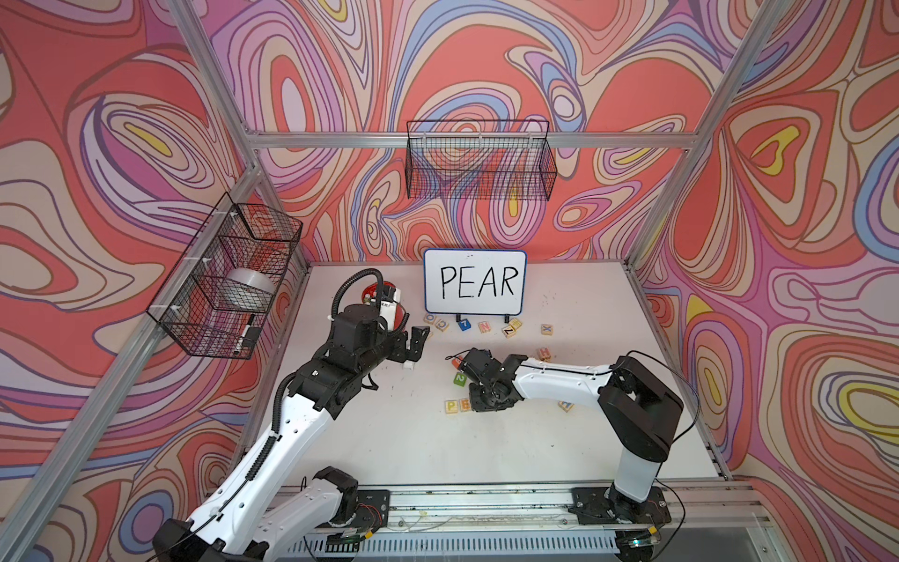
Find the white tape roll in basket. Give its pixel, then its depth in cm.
(243, 288), 70.8 cm
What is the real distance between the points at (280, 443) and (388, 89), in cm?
80.8
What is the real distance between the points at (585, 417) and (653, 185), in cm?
72.1
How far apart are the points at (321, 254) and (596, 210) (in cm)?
95.4
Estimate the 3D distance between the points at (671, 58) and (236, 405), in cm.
134.7
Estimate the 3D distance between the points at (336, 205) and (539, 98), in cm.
66.0
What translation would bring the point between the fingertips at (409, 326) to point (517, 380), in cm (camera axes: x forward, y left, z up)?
-12.1, -21.1, -8.8
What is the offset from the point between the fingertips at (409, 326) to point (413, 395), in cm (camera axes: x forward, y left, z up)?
17.5, 1.2, -20.1
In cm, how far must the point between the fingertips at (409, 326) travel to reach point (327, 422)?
29.4
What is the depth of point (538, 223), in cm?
115.1
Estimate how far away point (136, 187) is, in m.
0.607
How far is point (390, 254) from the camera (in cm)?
123.7
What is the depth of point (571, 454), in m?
0.820
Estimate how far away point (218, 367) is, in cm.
82.3
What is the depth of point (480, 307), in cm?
104.4
